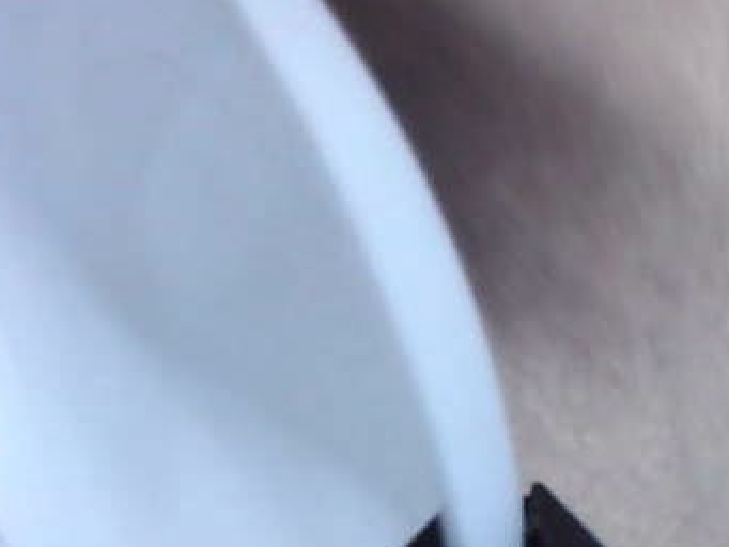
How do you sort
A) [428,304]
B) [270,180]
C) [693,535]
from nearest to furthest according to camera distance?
[428,304], [270,180], [693,535]

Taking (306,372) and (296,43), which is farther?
(306,372)

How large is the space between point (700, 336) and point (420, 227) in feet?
0.372

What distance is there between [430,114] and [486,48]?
0.020m

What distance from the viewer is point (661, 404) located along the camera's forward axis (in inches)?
8.49

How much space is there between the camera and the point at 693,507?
213mm

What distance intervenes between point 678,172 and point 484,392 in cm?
12.0

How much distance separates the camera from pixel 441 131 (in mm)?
233

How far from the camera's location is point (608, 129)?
0.221 meters

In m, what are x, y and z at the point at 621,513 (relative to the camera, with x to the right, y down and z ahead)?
(0.059, 0.056, 0.217)

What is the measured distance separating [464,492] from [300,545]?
79 mm

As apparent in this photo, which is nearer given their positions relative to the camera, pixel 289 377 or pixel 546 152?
pixel 289 377

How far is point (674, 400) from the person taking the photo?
215 millimetres

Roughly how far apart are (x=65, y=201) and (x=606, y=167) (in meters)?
0.116

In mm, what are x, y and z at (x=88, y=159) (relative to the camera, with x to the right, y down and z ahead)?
(-50, -21, 190)

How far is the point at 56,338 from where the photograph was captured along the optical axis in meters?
0.219

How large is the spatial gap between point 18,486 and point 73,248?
6.0 centimetres

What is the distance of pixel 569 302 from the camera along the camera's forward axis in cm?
22.3

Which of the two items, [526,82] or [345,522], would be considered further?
[526,82]

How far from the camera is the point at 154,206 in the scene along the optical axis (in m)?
0.181

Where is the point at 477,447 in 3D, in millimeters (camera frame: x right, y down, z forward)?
(13, 20, 112)

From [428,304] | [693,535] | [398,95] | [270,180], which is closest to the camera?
[428,304]

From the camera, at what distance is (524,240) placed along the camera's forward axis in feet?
0.744
